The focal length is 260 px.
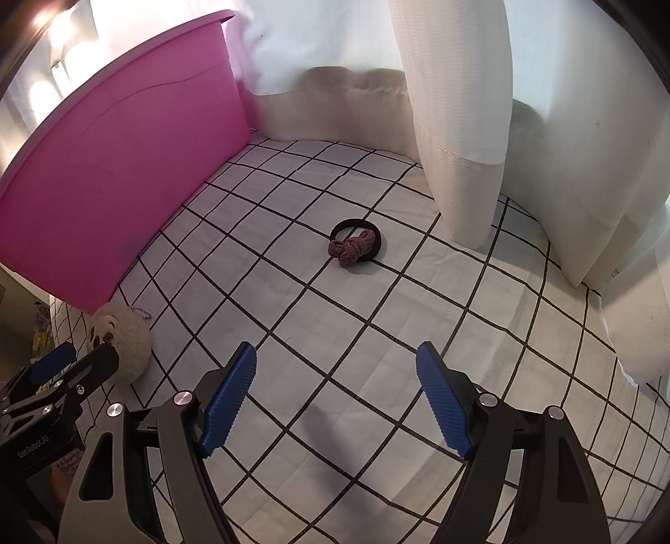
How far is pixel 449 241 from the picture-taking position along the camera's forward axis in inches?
6.66

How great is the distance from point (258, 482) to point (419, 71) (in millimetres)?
244

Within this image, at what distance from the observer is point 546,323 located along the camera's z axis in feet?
0.419

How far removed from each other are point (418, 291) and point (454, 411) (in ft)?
0.303

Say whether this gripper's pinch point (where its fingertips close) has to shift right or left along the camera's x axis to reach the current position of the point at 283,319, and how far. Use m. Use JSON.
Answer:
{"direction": "left", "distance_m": 0.035}

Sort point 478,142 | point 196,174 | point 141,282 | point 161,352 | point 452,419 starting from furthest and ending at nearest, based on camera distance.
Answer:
point 196,174 > point 141,282 > point 161,352 > point 478,142 > point 452,419

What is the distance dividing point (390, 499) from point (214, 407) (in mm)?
103

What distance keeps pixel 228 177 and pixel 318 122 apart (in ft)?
0.388

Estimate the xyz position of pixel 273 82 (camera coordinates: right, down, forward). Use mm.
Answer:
(-69, -219, 210)

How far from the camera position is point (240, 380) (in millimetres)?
95

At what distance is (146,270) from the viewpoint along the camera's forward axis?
209mm

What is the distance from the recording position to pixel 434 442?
0.111 metres

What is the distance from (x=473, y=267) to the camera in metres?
0.157

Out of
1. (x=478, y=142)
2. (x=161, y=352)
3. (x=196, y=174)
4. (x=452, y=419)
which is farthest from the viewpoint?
(x=196, y=174)

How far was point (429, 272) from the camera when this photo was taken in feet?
0.525

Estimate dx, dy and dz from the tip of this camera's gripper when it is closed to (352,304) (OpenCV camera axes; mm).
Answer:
(8, -25, 29)

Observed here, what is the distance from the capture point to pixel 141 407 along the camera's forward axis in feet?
0.463

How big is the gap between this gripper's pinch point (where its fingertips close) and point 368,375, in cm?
2.2

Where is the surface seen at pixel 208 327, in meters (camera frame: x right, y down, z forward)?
(-0.091, 0.031, 0.166)

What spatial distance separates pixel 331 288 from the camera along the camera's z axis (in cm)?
16.6

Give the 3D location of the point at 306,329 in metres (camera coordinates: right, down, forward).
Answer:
(-0.019, 0.027, 0.155)

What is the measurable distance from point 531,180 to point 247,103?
31.4cm

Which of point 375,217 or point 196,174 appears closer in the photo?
point 375,217

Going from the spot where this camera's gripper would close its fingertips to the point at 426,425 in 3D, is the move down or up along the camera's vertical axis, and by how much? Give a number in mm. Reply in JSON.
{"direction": "down", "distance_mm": 38}

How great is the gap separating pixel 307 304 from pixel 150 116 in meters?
0.227

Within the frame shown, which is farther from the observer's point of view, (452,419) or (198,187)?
(198,187)

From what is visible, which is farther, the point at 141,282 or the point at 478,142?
the point at 141,282
